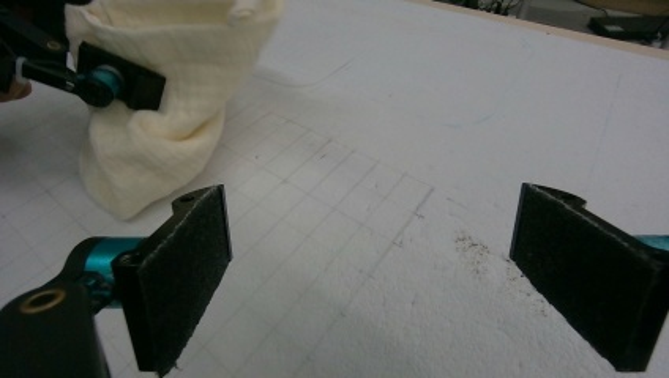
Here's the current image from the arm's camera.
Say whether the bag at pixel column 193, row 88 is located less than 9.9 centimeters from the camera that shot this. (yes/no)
No
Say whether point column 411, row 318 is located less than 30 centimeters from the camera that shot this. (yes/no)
Yes
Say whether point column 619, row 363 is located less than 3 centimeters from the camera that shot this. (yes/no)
No
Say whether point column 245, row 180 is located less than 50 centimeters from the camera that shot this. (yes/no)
Yes
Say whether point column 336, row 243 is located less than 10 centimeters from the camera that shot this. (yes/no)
No
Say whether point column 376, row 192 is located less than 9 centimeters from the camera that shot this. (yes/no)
No
